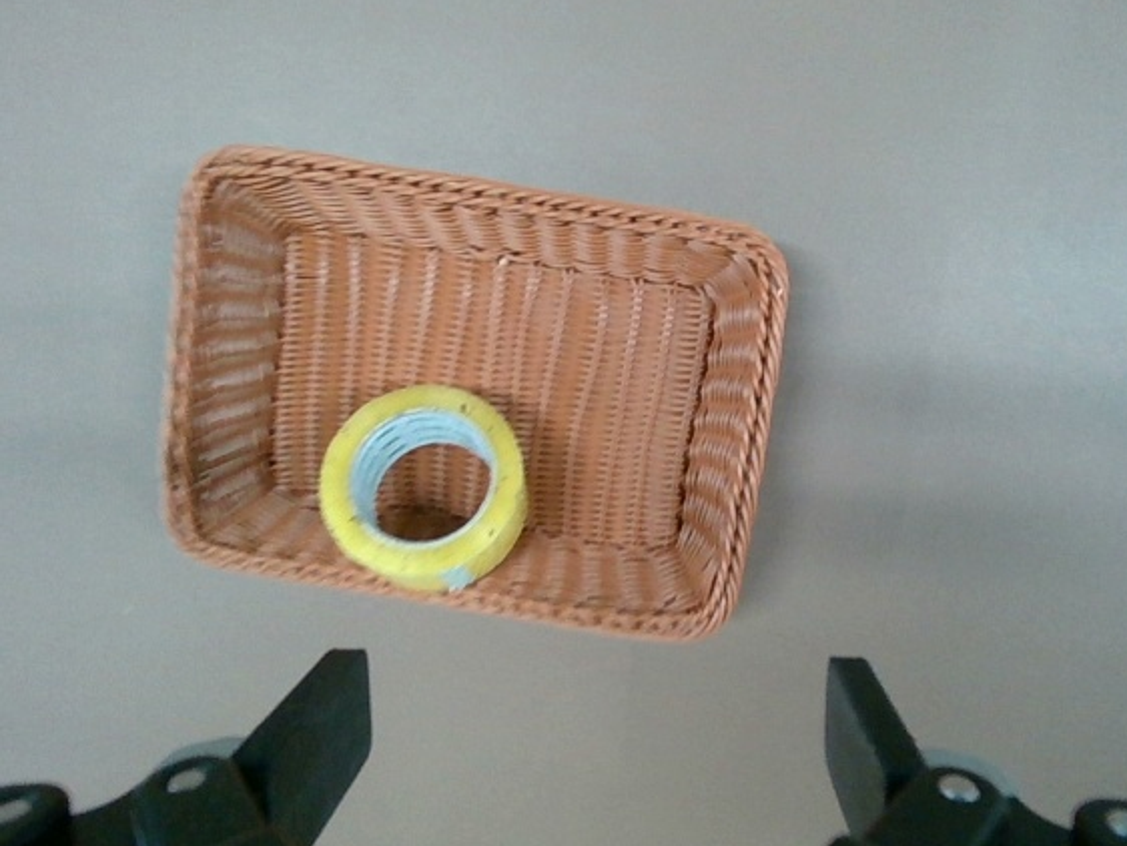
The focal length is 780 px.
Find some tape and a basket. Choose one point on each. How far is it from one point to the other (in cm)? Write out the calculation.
Tape: pixel (426, 486), depth ≈ 51.4 cm
Basket: pixel (622, 337), depth ≈ 49.7 cm
Gap across the image ≈ 16.2 cm
Depth gap = 51.4 - 49.7 = 1.7 cm
Straight-line distance = sqrt(gap across the image^2 + depth gap^2) = sqrt(16.2^2 + 1.7^2) = 16.3 cm
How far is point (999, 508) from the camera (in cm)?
51.4
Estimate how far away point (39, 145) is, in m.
0.489
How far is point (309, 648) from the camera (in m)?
0.532
